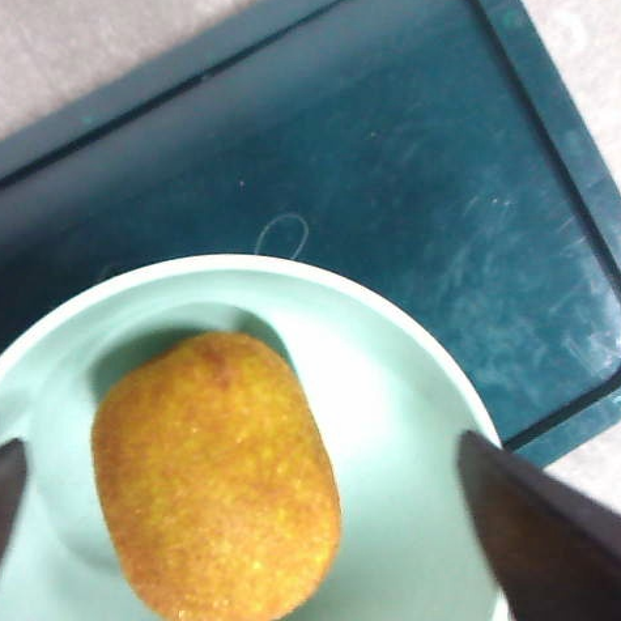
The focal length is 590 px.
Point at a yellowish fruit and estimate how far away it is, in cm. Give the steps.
Position in the image: (216, 473)
Edge pixels: (106, 520), (324, 448)
Size in pixels = sqrt((324 - 106)^2 + (520 - 448)^2) = 230 px
Physical size ≈ 5.5 cm
Depth = focal length * physical size / size in pixels = 590 * 5.5 / 230 = 14.1 cm
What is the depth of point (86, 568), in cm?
16.2
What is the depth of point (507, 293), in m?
0.188
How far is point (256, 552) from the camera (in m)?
0.135
